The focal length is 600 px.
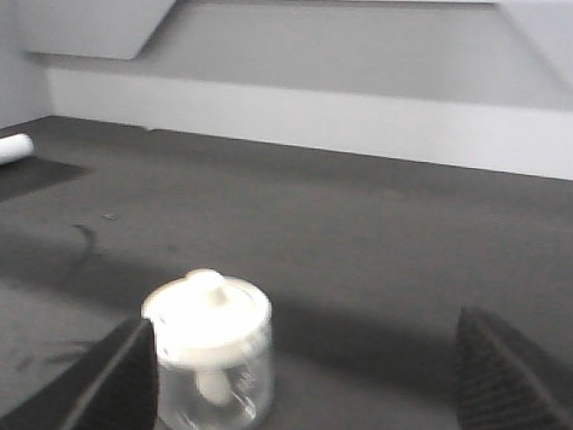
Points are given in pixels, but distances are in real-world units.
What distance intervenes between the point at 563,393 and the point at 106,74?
3.902 feet

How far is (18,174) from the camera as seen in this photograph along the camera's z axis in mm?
909

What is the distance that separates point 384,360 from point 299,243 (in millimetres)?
225

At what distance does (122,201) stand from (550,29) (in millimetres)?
605

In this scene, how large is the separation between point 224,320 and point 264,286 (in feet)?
0.674

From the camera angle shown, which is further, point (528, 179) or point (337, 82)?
point (337, 82)

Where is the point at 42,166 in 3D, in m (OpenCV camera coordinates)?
(-0.380, -0.077, 0.945)

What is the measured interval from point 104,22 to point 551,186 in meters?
0.810

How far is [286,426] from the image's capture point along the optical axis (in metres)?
0.409

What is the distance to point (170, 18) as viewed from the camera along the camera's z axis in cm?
105.0

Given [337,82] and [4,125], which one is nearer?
[337,82]

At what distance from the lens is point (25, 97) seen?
122.2cm

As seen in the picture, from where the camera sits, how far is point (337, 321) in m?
0.523

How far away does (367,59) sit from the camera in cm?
92.3

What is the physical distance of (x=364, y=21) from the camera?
90.1 cm

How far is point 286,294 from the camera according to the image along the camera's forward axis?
57.0cm

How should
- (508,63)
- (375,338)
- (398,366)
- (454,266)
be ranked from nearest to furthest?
1. (398,366)
2. (375,338)
3. (454,266)
4. (508,63)

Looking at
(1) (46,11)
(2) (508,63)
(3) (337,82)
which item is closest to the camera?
(2) (508,63)

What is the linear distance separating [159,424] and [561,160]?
2.274 ft

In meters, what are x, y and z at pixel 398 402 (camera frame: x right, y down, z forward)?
(0.080, 0.135, 0.429)

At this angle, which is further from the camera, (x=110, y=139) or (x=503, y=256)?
(x=110, y=139)

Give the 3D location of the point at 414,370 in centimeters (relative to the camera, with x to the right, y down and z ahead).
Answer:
(9.9, 12.0, 46.2)

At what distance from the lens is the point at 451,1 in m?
0.822
